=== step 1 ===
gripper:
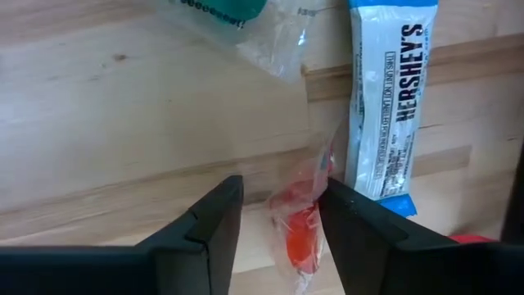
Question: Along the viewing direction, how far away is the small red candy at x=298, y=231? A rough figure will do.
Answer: 11 cm

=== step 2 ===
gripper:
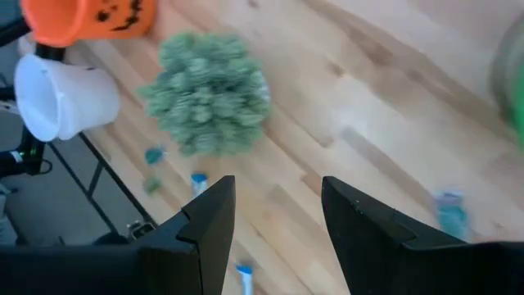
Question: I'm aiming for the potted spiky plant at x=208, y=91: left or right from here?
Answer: left

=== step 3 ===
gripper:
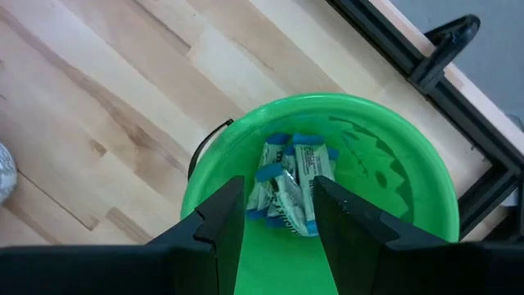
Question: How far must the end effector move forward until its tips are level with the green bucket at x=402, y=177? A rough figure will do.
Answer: 7 cm

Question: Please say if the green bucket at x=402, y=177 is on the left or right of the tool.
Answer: right

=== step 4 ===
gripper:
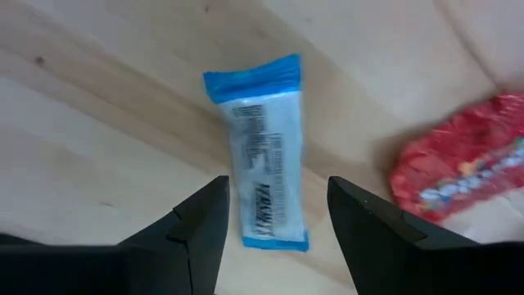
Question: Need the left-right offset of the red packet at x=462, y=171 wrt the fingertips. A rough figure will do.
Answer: 9 cm right

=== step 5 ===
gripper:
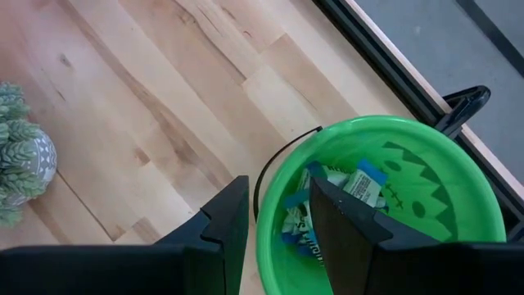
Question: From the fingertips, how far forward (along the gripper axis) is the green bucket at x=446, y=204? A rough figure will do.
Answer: 8 cm

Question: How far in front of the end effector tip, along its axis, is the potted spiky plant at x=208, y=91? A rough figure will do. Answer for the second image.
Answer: 17 cm

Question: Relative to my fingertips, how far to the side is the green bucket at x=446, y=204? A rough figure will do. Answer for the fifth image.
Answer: 14 cm right

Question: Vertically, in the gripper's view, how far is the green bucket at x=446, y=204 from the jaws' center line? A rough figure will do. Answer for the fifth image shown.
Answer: 6 cm down

